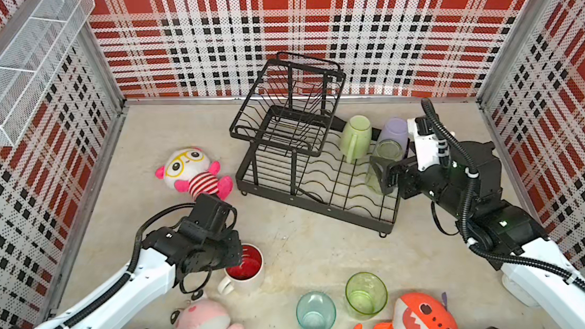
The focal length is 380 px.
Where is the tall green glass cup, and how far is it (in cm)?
(382, 147), 91.6 cm
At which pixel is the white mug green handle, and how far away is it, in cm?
(355, 139), 99.1 cm
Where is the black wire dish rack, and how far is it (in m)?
(295, 154), 0.813 m
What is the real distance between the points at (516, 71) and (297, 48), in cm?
64.0
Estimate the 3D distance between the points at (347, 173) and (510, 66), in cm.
58.2
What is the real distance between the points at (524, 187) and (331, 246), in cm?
59.0
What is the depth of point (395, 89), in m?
1.274
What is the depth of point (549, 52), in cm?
96.9
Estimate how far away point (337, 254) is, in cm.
91.1
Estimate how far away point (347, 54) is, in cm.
117.6
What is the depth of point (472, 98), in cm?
125.3
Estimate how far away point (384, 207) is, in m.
0.970
